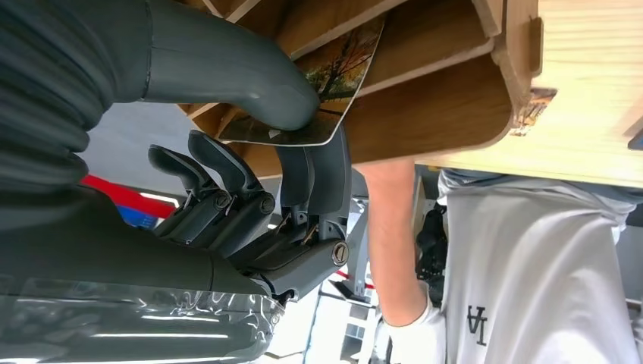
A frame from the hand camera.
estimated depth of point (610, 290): 18.2 inches
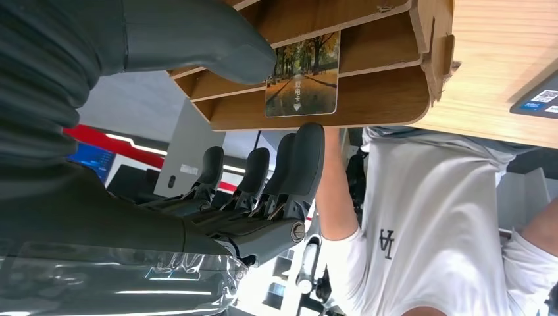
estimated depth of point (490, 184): 21.4 inches
